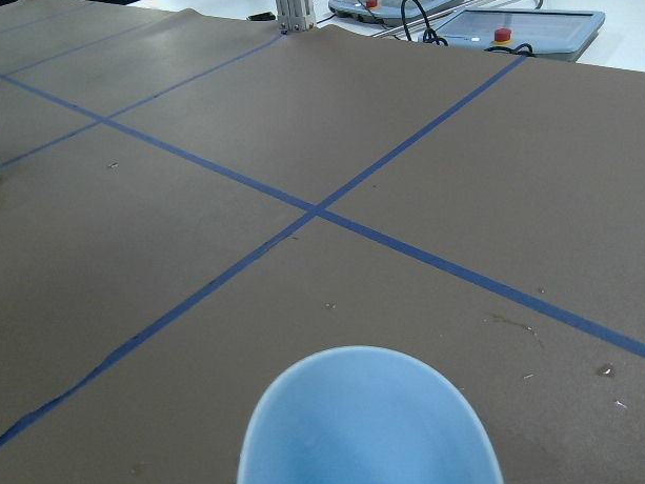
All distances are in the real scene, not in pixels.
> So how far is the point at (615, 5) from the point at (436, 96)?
The estimated distance from the point at (436, 96) to the point at (615, 5) is 0.717 metres.
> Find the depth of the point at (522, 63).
The distance from the camera to the point at (522, 63) is 0.605 metres.
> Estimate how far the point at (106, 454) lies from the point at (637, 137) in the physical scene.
Going straight from the point at (637, 137) to the point at (106, 454) covers 0.493 metres.
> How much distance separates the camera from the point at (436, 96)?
The distance from the camera to the point at (436, 96) is 0.567 metres.
